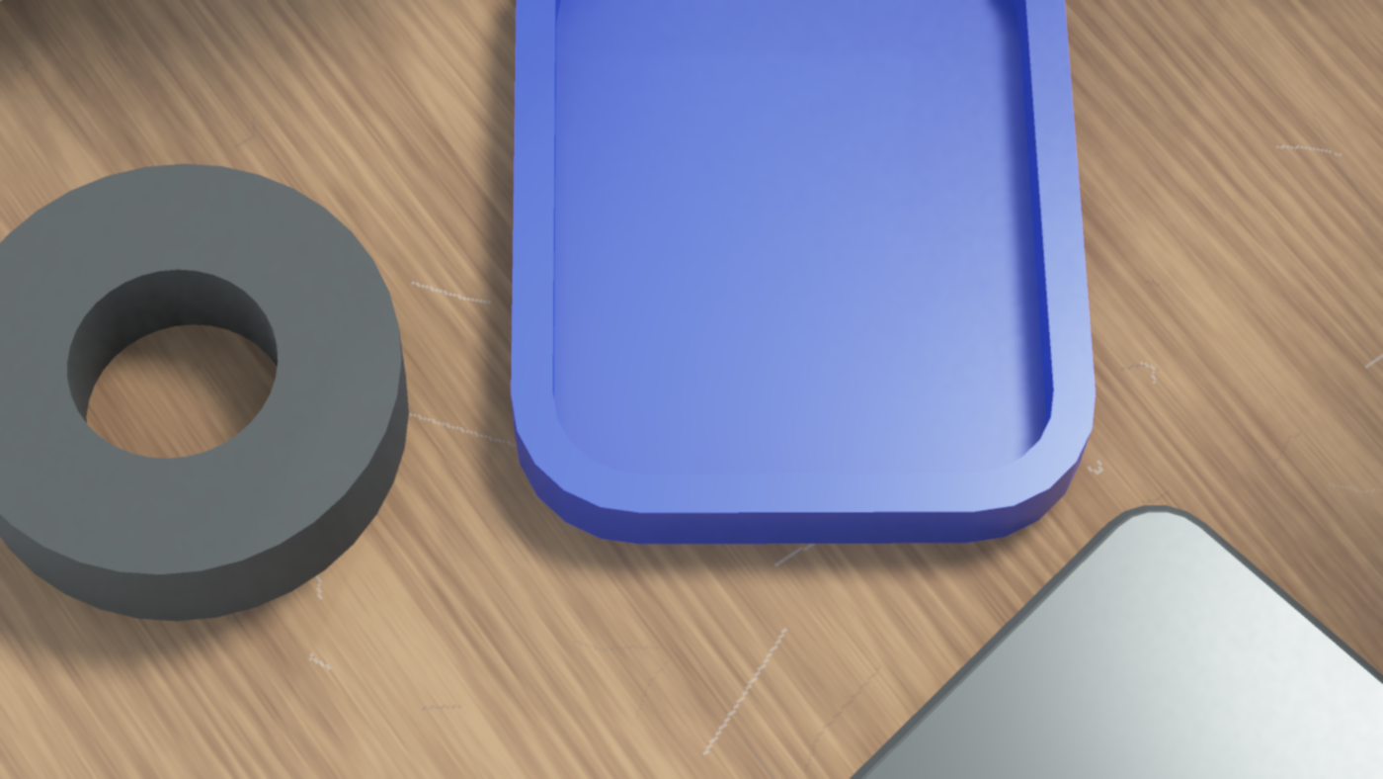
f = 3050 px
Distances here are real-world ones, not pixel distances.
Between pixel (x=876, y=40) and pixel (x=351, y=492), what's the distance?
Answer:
Around 12.3 cm, point to point.
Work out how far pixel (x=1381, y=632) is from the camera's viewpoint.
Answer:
Estimated at 47.1 cm.
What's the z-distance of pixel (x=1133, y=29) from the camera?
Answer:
I'd estimate 51.7 cm.
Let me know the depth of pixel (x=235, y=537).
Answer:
Pixel (x=235, y=537) sits about 45.3 cm away.
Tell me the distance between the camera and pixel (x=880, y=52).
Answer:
Somewhere near 51.0 cm.
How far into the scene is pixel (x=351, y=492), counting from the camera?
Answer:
45.8 cm, roughly.
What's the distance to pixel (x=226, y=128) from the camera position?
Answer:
Close to 50.5 cm.
